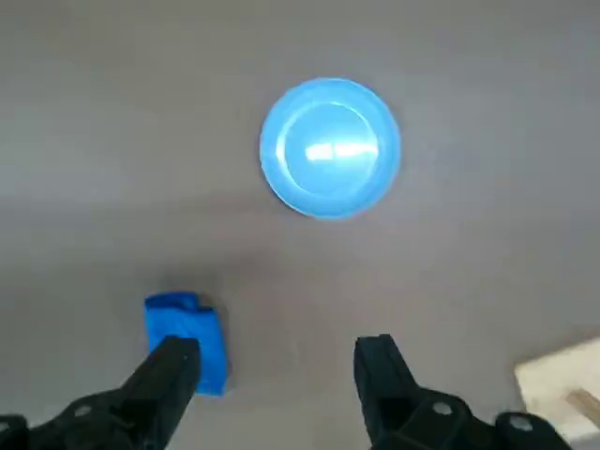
Input: Imagine sliding the blue cloth at (173,313) to where the plate at (330,136) is: how far left/right, up/down and forward/back does it go, by the camera's axes?
Output: 9.1 in to the right, 10.3 in up, 0.4 in back
Input: is the plate at (330,136) more than 6 in across
Reply YES or NO.
Output: YES
